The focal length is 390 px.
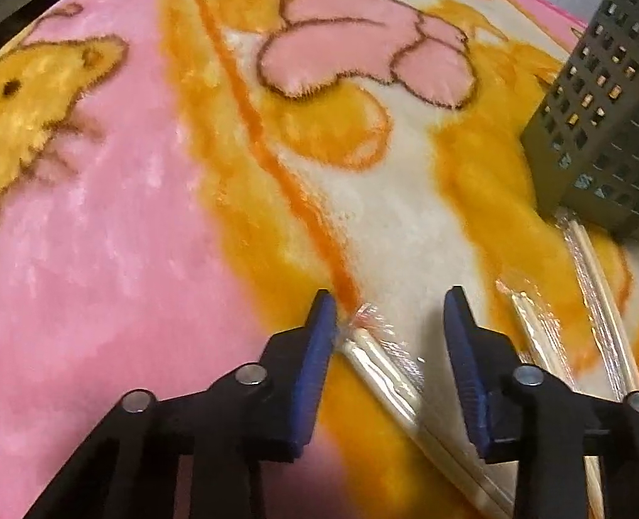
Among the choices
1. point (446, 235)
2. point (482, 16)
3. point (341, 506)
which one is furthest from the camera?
point (482, 16)

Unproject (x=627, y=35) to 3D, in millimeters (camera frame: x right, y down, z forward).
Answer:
(127, -92, 103)

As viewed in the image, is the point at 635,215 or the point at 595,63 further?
the point at 635,215

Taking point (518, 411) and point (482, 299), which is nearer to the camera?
point (518, 411)

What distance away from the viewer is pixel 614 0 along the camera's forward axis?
109 mm

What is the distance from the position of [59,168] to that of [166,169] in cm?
4.7

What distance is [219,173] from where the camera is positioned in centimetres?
13.8

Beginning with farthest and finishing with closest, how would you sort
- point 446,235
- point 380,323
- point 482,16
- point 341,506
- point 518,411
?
point 482,16 > point 446,235 > point 380,323 > point 341,506 > point 518,411

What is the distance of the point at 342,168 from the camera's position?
15.1 cm

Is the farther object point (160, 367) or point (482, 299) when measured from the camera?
point (482, 299)

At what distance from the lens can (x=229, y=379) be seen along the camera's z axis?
8.2cm

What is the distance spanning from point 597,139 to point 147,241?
177 mm

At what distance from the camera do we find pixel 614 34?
11.2cm

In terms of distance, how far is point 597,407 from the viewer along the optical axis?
0.061m

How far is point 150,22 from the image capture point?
18.0cm

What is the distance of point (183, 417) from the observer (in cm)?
7.5

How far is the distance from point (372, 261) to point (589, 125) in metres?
0.114

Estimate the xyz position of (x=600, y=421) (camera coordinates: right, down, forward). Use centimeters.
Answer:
(5.3, 3.5, 5.7)

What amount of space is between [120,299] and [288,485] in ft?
0.235

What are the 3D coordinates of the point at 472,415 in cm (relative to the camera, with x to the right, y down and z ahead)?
(3.1, 3.4, 7.3)

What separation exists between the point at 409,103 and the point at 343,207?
0.081 m

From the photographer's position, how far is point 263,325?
0.376ft

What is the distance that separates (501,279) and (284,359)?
0.310ft
